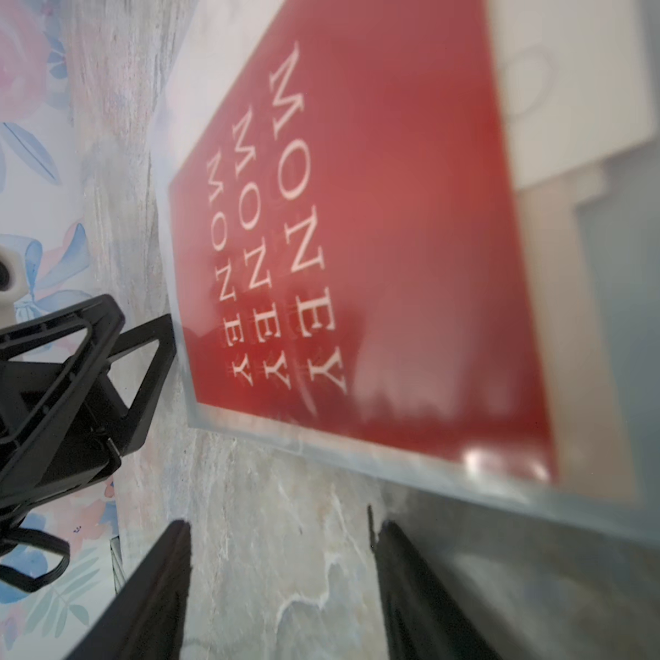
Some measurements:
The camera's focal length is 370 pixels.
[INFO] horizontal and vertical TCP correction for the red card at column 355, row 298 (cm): right 1.3 and up 5.8
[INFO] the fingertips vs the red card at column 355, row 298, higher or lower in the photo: lower
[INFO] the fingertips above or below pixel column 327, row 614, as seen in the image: above
